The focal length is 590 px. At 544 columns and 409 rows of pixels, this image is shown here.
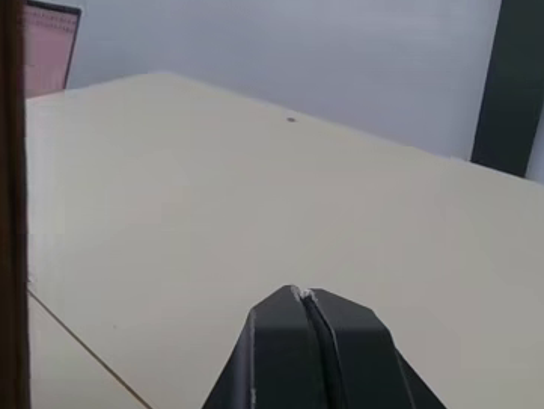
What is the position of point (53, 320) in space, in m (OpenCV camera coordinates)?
(-0.128, 0.068, 0.336)

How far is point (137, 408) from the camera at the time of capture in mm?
272

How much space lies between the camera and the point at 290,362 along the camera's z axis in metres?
0.069

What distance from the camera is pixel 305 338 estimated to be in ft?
0.240

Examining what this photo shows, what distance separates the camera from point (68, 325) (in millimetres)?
331

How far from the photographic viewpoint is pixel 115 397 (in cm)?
27.8

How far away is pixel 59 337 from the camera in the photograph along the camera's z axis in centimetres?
32.1

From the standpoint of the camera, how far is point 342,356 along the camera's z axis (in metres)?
0.070

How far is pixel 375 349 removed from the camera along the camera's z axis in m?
0.072

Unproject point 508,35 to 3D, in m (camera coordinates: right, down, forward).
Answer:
(0.275, -0.195, 0.704)

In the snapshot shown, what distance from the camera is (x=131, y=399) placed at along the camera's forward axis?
0.277 metres
